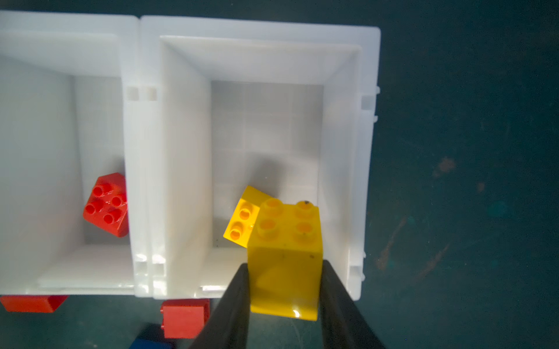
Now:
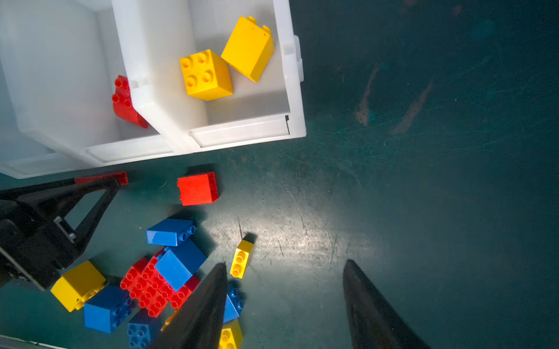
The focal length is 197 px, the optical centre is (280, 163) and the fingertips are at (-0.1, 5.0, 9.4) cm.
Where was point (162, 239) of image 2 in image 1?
out of view
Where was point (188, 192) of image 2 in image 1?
[174, 324]
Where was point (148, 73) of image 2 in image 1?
[165, 259]
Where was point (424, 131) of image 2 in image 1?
[434, 286]
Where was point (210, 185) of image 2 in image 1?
[204, 318]
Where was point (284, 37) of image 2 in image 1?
[354, 258]
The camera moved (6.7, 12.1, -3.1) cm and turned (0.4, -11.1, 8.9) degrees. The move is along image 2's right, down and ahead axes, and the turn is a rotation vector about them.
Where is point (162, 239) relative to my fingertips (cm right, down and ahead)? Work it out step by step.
In image 1: out of view, so can't triangulate
Depth: about 22.1 cm
Right of the camera: about -13.3 cm
Down from the camera: about 8.0 cm
Offset = (right, down, depth) - fingertips = (-13.3, 8.0, 22.1) - (-0.1, 5.0, 9.4) = (-13.2, 3.0, 12.7) cm
Between the fingers? no
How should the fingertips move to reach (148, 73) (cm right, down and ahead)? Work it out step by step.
In image 1: (165, 259)
Lens distortion: small
Corrected for the turn = (165, 259) rotated by (-0.4, 11.1, -8.9) degrees = (226, 266)
Shift in y = 266 - 73 = 193 px
Pixels from centre = 266 - 163 = 103 px
Depth = (focal length * move down - pixels from centre * move ahead) / shift = (197 * 12.1 - 103 * (-3.1)) / 193 = (2383.7 - (-319.3)) / 193 = 2703 / 193 = 14.0 cm
Right of the camera: about -9.4 cm
Down from the camera: about -6.0 cm
Offset = (right, down, depth) - fingertips = (-9.4, -6.0, 14.0) - (-0.1, 5.0, 9.4) = (-9.3, -11.0, 4.6) cm
Between the fingers? no
